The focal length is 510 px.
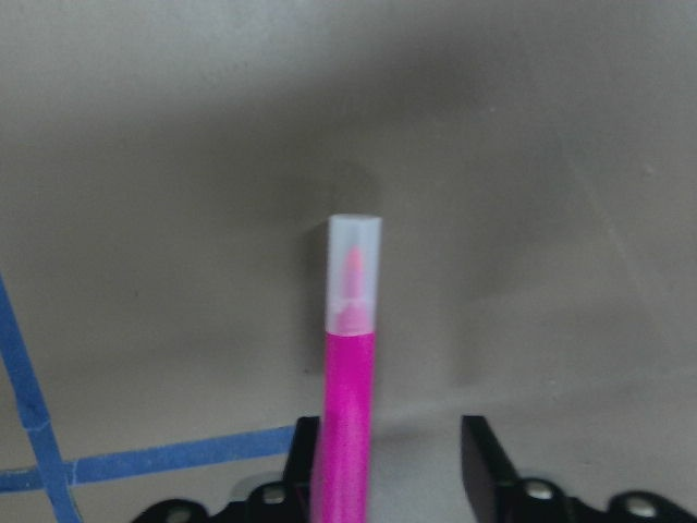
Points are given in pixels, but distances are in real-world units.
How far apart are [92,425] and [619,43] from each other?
19.8 centimetres

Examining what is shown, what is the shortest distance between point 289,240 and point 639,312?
10.7 cm

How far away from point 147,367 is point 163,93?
0.09 metres

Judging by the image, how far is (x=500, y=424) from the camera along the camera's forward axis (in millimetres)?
165

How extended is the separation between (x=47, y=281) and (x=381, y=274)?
4.08 inches

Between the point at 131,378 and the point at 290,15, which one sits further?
the point at 131,378

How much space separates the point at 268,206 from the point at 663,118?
0.367 feet

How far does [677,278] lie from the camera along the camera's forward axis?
14.9 centimetres

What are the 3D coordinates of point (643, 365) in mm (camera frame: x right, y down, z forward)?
(88, 33, 157)

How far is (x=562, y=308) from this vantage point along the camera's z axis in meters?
0.15

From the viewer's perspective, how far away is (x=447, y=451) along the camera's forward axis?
16.8 cm

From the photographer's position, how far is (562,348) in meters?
0.16

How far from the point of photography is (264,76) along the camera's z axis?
0.460 ft

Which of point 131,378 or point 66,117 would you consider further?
point 131,378

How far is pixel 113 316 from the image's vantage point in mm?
160

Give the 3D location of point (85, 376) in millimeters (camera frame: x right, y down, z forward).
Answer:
(-89, 38, 166)

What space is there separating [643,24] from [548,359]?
0.10 m

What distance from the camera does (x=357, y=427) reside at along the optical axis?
151 millimetres

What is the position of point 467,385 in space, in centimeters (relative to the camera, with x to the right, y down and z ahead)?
(3.5, 4.0, 16.2)

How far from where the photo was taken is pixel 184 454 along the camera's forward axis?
171 mm
